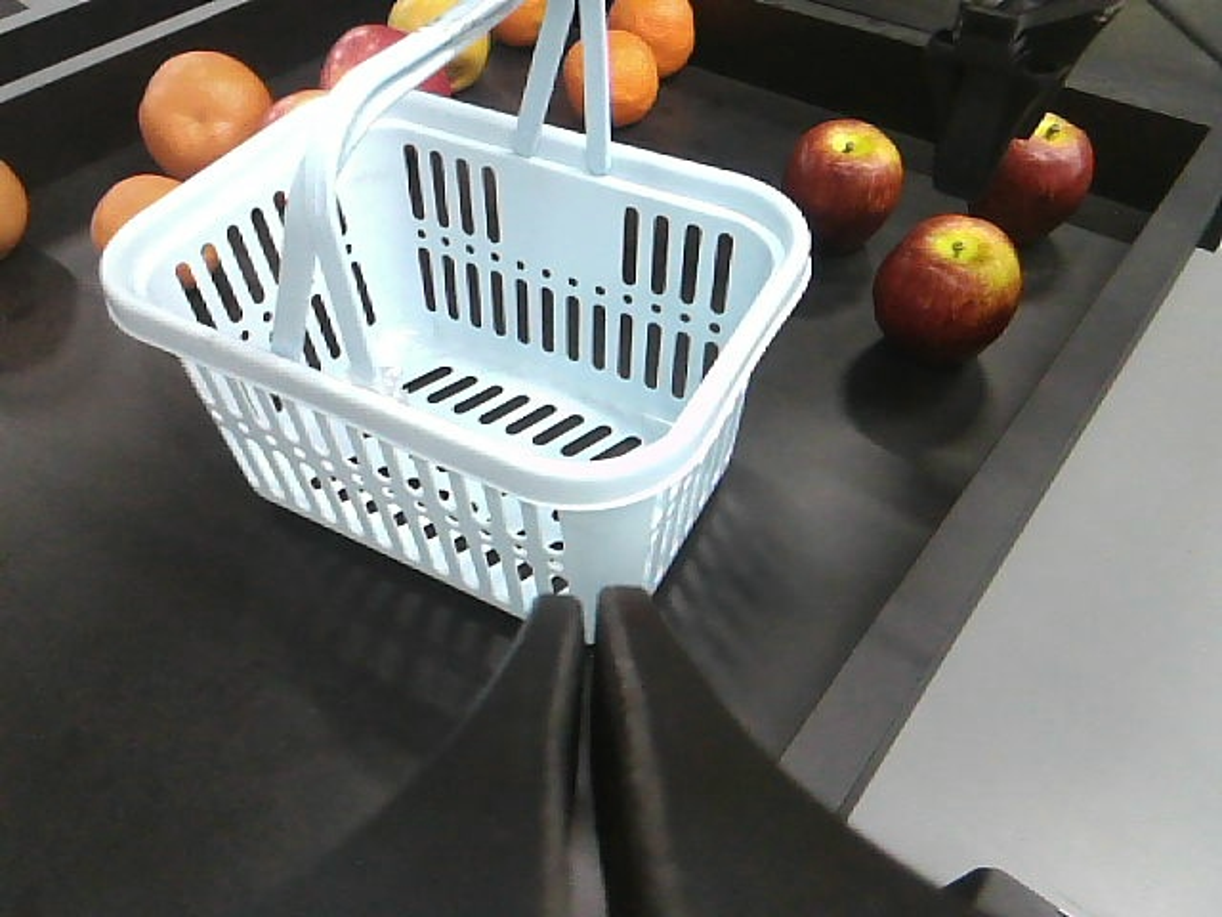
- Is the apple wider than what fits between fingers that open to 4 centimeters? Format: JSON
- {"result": true}
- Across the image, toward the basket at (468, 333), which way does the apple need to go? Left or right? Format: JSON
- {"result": "left"}
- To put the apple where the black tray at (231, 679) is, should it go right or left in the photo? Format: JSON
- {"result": "left"}
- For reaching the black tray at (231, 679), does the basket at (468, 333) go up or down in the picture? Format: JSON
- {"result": "down"}
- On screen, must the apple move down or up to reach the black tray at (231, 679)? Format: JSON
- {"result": "down"}
